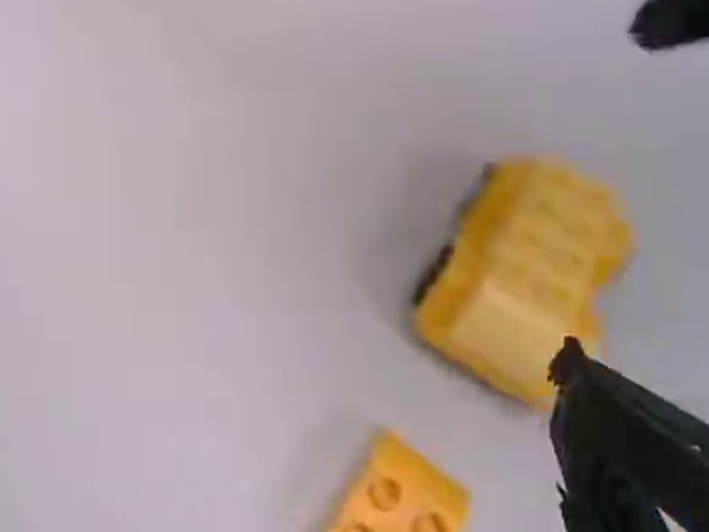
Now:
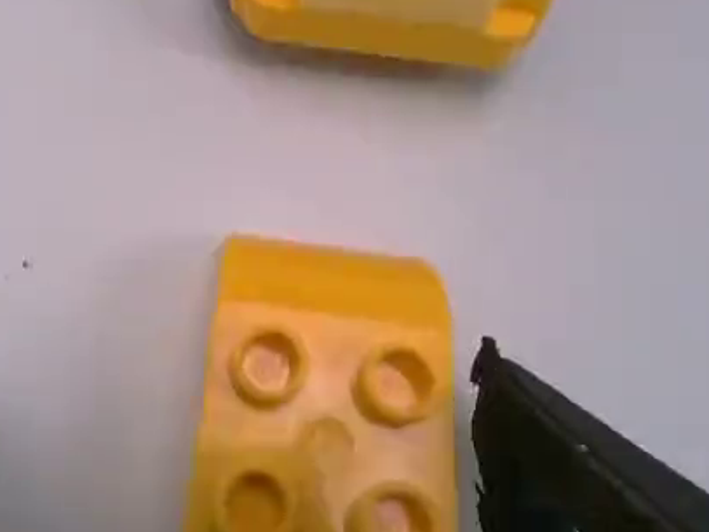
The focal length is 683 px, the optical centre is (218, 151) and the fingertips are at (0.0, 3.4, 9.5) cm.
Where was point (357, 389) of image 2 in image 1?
[417, 522]
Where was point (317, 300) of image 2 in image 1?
[414, 479]
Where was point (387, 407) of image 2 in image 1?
out of view
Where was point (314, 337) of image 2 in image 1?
[407, 492]
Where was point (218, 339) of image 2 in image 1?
[368, 473]
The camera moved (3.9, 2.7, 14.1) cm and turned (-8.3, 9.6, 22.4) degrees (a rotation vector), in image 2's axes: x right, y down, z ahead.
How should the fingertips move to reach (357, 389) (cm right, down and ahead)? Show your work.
Match in image 1: (417, 522)
Lens distortion: small
With the camera's turn undone = (417, 522) rotated by (8.3, -9.6, -22.4) degrees = (387, 321)
Shift in y = 321 - 389 = -68 px
Pixels from centre = 321 - 151 = 170 px
Depth = (focal length × move down - pixels from centre × move ahead) / shift = (683 × 2.7 - 170 × 14.1) / (-68) = (1844.1 - 2397) / (-68) = -552.9 / (-68) = 8.1 cm
Right of the camera = (x - centre x) × depth / focal length = (357 - 218) × 8.1 / 683 = 1.6 cm
Down from the camera = (y - centre y) × depth / focal length = (389 - 151) × 8.1 / 683 = 2.8 cm
From the fingertips = (right, down, depth) - fingertips = (1.6, 2.8, 8.1) - (0.0, 3.4, 9.5) = (1.6, -0.6, -1.4) cm
Between the fingers? maybe
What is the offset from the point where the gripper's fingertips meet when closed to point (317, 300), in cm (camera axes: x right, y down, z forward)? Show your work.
Match in image 1: (414, 479)
Lens distortion: too large to triangulate
Depth by eye ≈ 9.0 cm
Right of the camera = (x - centre x) × depth / focal length = (317 - 218) × 9.0 / 683 = 1.3 cm
Down from the camera = (y - centre y) × depth / focal length = (300 - 151) × 9.0 / 683 = 2.0 cm
From the fingertips = (right, down, depth) - fingertips = (1.3, 2.0, 9.0) - (0.0, 3.4, 9.5) = (1.3, -1.4, -0.5) cm
Between the fingers? maybe
